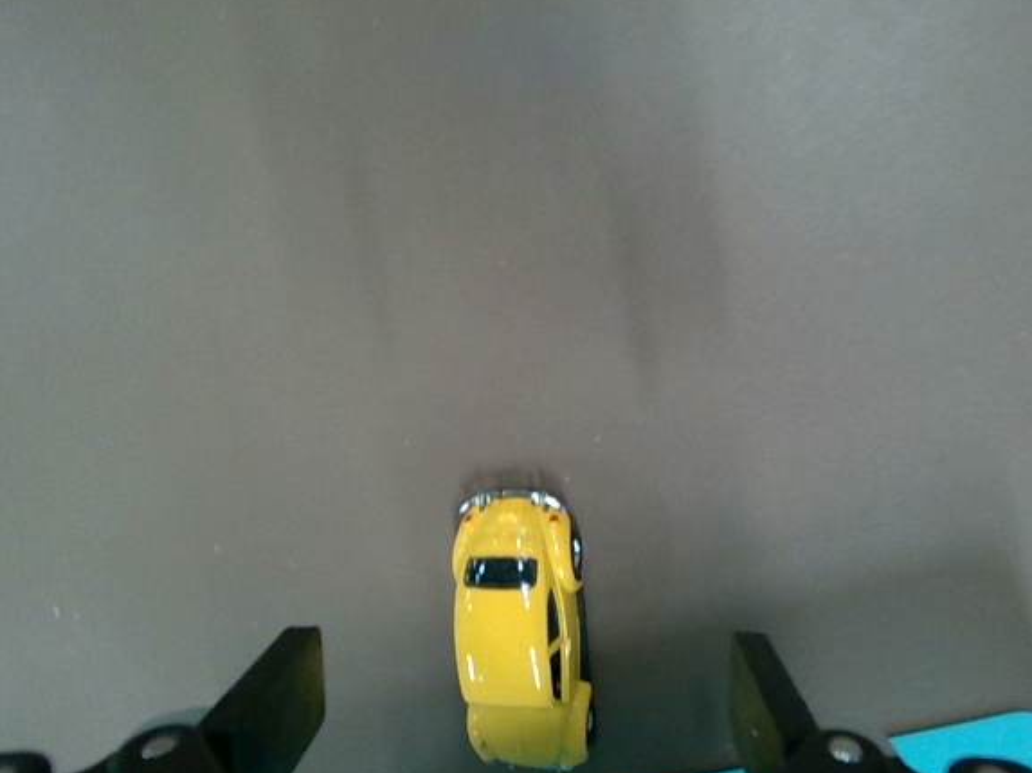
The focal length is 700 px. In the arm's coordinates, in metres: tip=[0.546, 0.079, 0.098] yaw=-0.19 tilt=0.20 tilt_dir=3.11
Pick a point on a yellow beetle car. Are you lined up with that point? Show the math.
Yellow beetle car: pixel (516, 563)
Going straight down, the gripper lands at: (601, 512)
Error right in the image ≈ -0.026 m
Error up in the image ≈ -0.012 m
Image right, in the arm's axes = (cos(yaw), sin(yaw)) = (cos(-0.19), sin(-0.19)) = (0.982, -0.189)
Image up, in the arm's axes = (-sin(yaw), cos(yaw)) = (0.189, 0.982)
Move = error right × image right + error up × image up = -0.026 × (0.982, -0.189) + (-0.012) × (0.189, 0.982) = (-0.028, -0.007) m
New position = tip + move = (0.546, 0.079) + (-0.028, -0.007) = (0.518, 0.072) m
Length of the move = √((-0.028)² + (-0.007)²) = 0.029 m
Lined up (within 0.02 m)? 0.029 ≥ 0.02, so no
